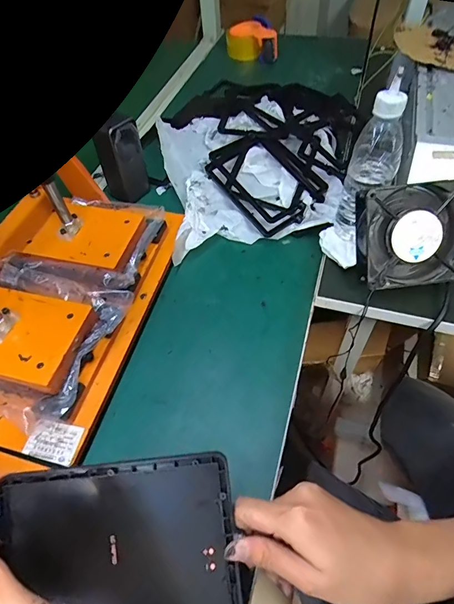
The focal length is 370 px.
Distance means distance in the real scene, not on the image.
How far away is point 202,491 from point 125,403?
192mm

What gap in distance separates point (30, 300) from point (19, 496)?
0.242 m

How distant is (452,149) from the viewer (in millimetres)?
462

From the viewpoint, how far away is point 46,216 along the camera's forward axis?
0.515 meters

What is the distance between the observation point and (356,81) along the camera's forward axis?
84.8cm

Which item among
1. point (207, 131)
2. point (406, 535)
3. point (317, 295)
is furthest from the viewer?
point (207, 131)

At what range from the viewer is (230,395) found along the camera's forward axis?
16.76 inches

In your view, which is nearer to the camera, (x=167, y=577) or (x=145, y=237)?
(x=167, y=577)

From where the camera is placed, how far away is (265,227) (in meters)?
0.564

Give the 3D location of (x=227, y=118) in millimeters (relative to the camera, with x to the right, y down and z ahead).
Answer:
(0, -317, 646)

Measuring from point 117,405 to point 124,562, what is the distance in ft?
0.609

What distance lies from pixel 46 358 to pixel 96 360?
54 millimetres

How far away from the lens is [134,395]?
0.433m

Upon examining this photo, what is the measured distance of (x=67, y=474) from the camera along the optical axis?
266 mm

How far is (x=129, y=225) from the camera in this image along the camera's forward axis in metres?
0.509

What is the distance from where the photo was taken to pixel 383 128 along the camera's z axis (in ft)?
1.406

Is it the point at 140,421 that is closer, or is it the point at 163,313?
the point at 140,421

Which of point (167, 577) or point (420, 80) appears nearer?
point (167, 577)

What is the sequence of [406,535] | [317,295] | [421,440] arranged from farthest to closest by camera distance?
[421,440] > [317,295] > [406,535]

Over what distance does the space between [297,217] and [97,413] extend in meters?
0.384

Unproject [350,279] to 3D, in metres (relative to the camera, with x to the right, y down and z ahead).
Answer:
(0.165, -0.031, 0.499)

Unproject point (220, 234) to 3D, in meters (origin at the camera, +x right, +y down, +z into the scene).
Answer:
(-0.011, -0.102, 0.569)

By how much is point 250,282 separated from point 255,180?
0.192m
